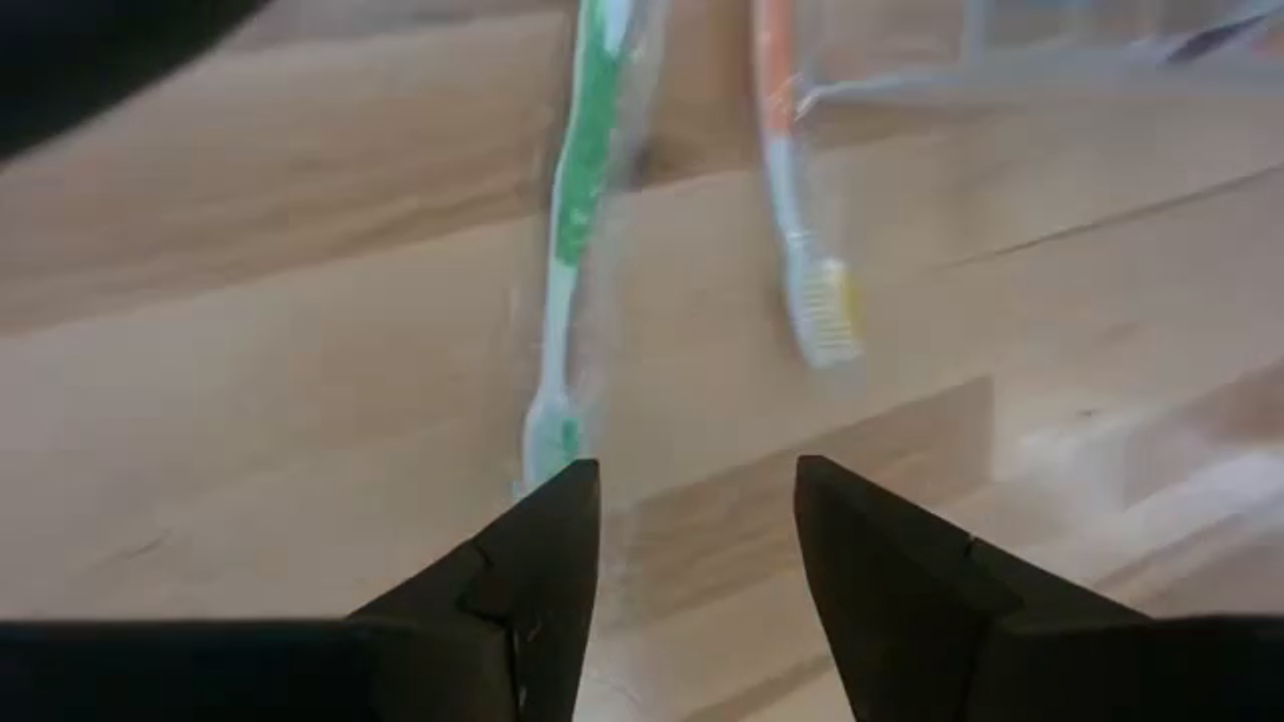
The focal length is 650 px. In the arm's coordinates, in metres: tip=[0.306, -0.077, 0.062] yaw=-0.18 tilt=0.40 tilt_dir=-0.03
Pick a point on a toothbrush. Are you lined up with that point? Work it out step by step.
Toothbrush: pixel (817, 277)
Where the gripper would land: (576, 365)
Offset right in the image ≈ 0.075 m
Offset up in the image ≈ 0.020 m
Image right, in the arm's axes = (cos(yaw), sin(yaw)) = (cos(-0.18), sin(-0.18)) = (0.984, -0.179)
Image up, in the arm's axes = (-sin(yaw), cos(yaw)) = (0.179, 0.984)
Move = offset right × image right + offset up × image up = 0.075 × (0.984, -0.179) + 0.020 × (0.179, 0.984) = (0.077, 0.006) m
Goal = tip + move = (0.306, -0.077) + (0.077, 0.006) = (0.383, -0.071) m
Distance to move = √(0.077² + 0.006²) = 0.077 m
Lined up (within 0.02 m)? 0.077 ≥ 0.02, so no
